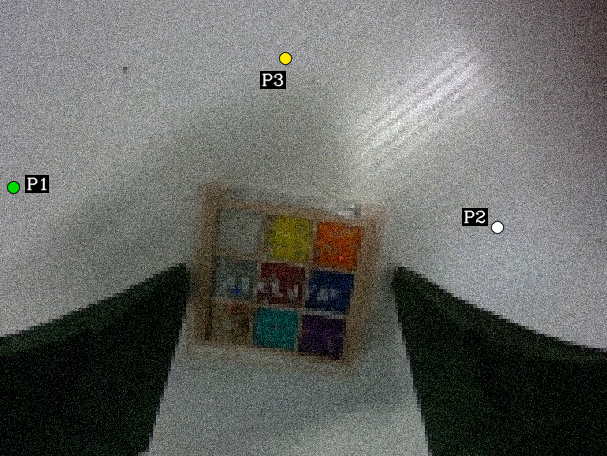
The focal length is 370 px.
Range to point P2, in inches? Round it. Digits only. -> 6
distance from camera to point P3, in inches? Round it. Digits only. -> 5
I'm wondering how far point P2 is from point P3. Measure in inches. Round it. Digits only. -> 4
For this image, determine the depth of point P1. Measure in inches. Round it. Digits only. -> 6
